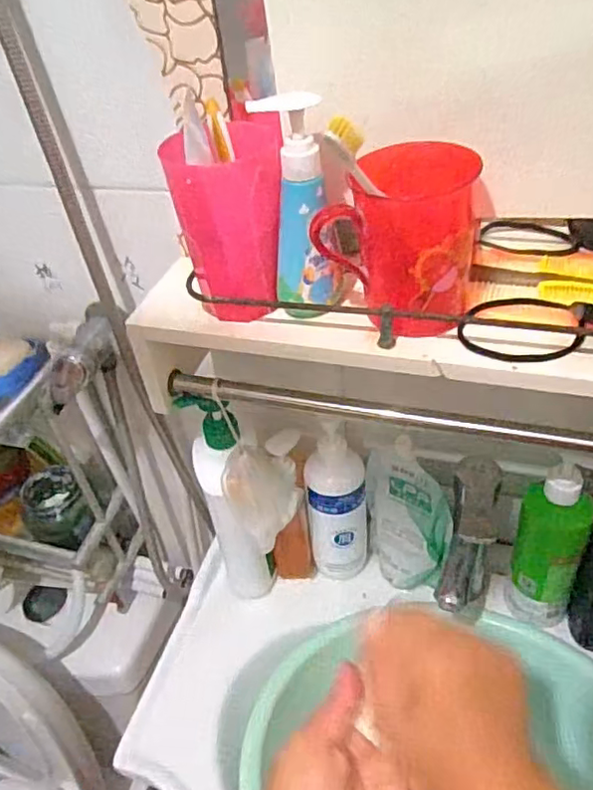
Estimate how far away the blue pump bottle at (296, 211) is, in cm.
43.0
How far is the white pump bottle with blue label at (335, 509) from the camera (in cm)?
66.0
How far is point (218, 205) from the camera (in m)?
0.425
